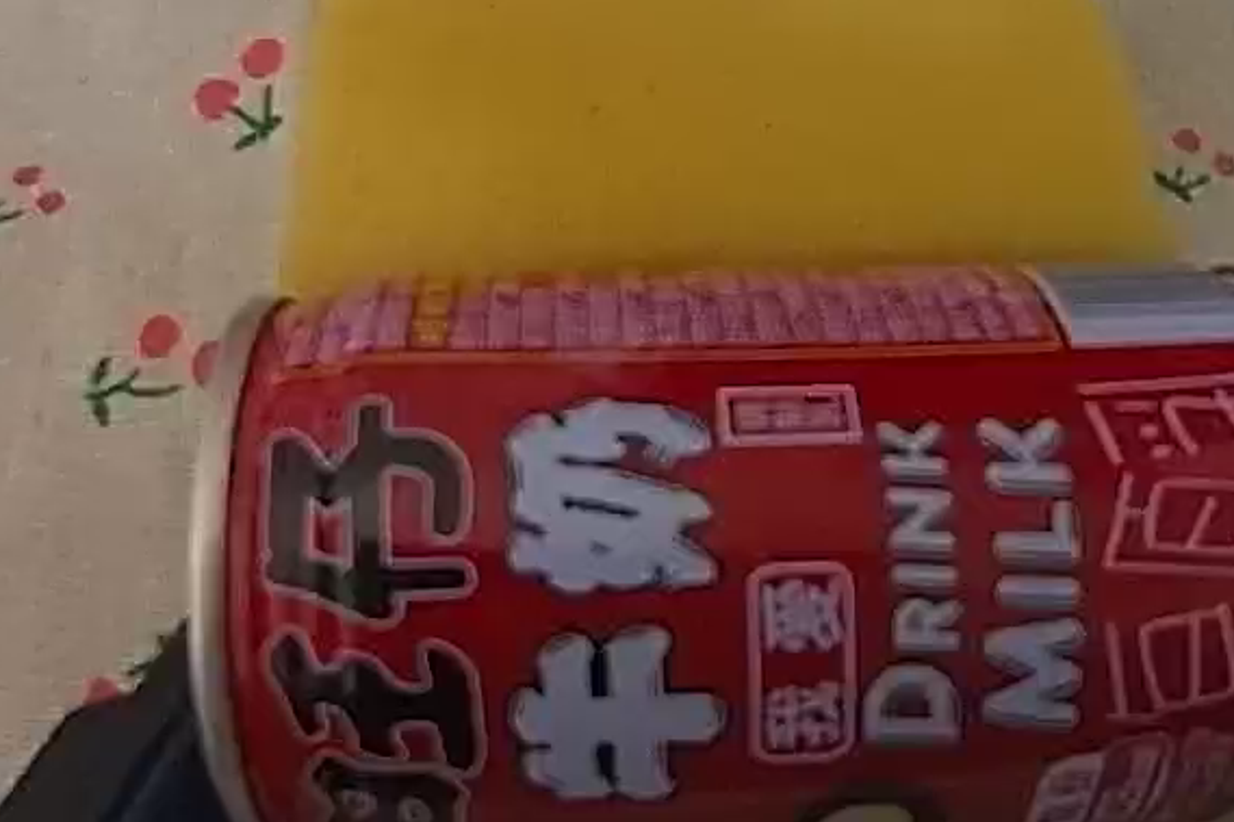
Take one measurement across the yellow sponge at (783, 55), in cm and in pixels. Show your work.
Physical size ≈ 8.5 cm
Endpoints: (300, 73), (1112, 44)
Apparent size = √((1112 - 300)² + (73 - 44)²) = 813 px
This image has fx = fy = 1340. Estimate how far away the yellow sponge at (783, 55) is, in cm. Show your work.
Distance = focal length · physical size / apparent size = 1340 · 8.5 / 813 = 14.0 cm
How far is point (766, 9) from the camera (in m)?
0.138
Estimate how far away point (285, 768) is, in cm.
7.9
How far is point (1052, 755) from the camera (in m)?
0.087
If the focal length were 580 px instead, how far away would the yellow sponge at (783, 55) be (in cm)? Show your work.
Distance = focal length · physical size / apparent size = 580 · 8.5 / 813 = 6.1 cm
